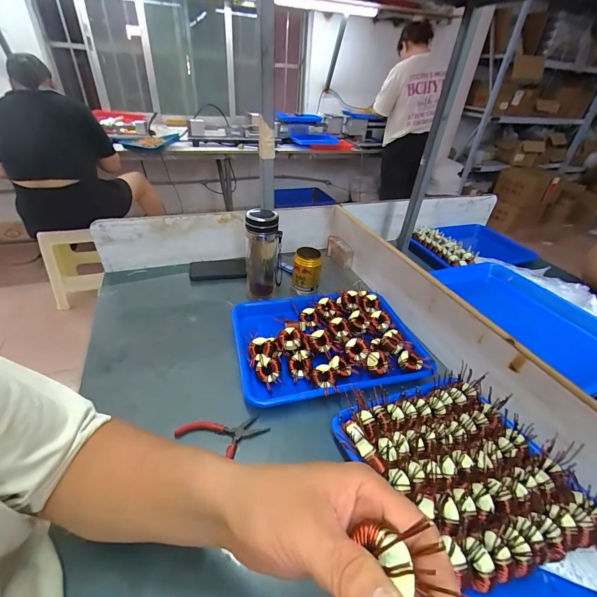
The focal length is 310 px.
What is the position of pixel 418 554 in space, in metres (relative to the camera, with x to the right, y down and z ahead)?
(0.064, 0.137, 0.167)

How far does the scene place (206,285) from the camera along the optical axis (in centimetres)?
76.1

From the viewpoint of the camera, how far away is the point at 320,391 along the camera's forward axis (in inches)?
18.86

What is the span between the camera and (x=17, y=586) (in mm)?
267

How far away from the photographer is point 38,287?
7.523 feet

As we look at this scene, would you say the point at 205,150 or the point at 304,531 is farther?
the point at 205,150

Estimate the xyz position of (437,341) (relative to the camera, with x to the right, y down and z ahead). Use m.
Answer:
(0.271, 0.085, 0.611)

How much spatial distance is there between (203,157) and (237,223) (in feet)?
6.388

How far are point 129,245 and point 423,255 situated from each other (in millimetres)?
814

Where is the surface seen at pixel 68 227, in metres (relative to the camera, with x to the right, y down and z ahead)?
(-1.251, -0.385, 1.703)

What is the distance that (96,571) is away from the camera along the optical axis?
31.1 centimetres

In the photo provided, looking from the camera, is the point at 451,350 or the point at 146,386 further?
the point at 451,350

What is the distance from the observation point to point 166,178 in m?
2.569

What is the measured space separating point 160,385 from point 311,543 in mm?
434

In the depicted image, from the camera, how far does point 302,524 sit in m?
0.167

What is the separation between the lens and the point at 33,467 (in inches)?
10.25

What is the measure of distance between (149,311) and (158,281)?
107 mm

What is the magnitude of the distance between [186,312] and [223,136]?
219.8cm

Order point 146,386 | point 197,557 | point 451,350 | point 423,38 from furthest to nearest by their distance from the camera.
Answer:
point 423,38 → point 451,350 → point 146,386 → point 197,557

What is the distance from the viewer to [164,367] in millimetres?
548

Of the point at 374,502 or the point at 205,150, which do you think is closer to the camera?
the point at 374,502

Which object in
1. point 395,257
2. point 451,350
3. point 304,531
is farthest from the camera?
point 395,257

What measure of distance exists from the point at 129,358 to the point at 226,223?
15.88 inches
